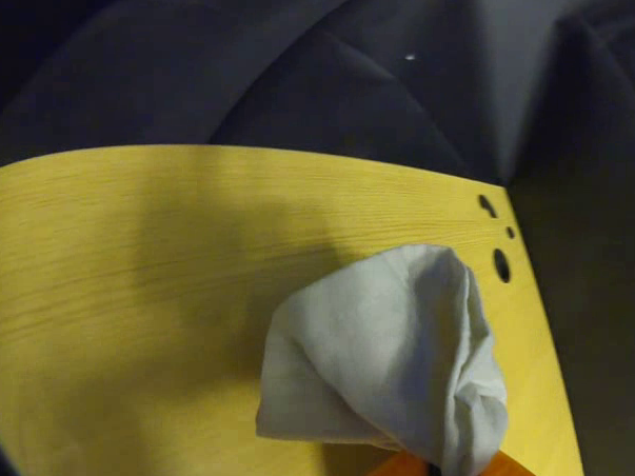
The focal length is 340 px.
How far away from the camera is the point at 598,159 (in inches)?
14.06

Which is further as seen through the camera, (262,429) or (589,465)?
(589,465)

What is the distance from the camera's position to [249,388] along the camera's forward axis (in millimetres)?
167

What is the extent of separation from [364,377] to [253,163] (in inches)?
7.00

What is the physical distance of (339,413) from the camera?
0.374ft

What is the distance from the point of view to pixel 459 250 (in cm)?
37.2

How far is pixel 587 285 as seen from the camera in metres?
0.41

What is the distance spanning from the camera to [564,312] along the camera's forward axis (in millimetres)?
455

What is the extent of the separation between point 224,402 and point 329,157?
22.1cm

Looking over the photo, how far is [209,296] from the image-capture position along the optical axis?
179mm

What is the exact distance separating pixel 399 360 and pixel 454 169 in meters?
0.57

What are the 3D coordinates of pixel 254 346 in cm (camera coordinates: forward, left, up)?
(18.1, 3.9, -6.6)

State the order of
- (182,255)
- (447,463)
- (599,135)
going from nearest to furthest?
(447,463), (182,255), (599,135)

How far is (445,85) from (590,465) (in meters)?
0.92

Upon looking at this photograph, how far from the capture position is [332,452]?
17.3 centimetres

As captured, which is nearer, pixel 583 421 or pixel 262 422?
pixel 262 422

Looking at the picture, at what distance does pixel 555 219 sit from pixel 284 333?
531mm

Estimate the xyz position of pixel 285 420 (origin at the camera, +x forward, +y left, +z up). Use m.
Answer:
(0.116, 0.019, -0.078)

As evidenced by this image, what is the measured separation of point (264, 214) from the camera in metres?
0.22

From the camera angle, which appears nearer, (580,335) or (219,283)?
(219,283)

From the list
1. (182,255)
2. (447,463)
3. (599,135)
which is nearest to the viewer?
(447,463)

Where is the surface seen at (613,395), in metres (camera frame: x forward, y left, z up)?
(0.342, -0.480, -0.301)

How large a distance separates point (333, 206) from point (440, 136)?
42.1 centimetres
